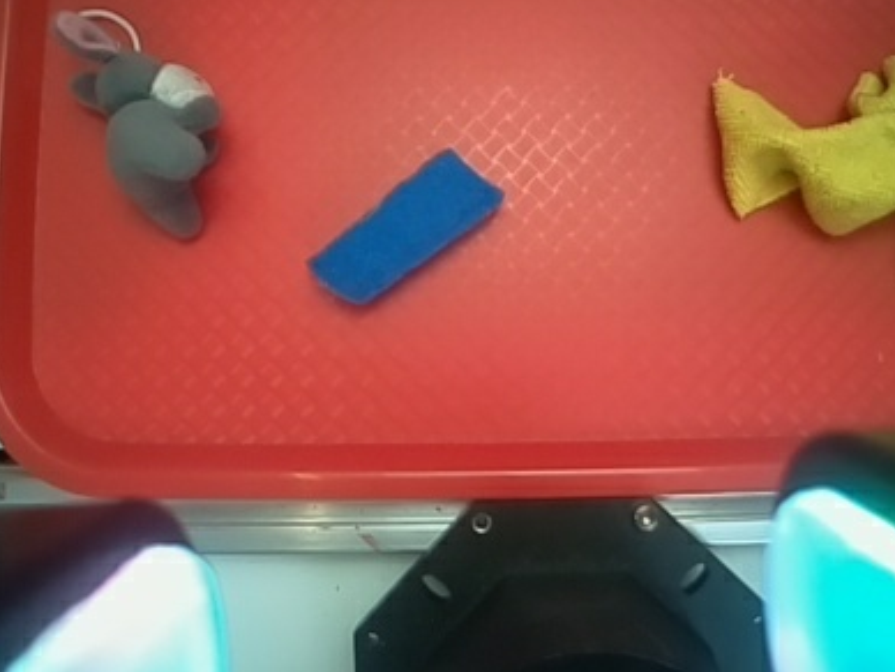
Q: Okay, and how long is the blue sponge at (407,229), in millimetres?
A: Looks like 71 millimetres.
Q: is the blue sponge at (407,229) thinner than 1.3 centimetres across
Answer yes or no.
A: No.
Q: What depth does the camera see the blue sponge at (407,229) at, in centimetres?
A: About 29.1 centimetres.
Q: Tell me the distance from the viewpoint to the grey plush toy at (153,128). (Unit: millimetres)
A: 266 millimetres from the camera.
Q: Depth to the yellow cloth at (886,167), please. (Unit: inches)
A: 11.2 inches or so.
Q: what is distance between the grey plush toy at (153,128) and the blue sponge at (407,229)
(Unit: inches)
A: Estimated: 3.8 inches.
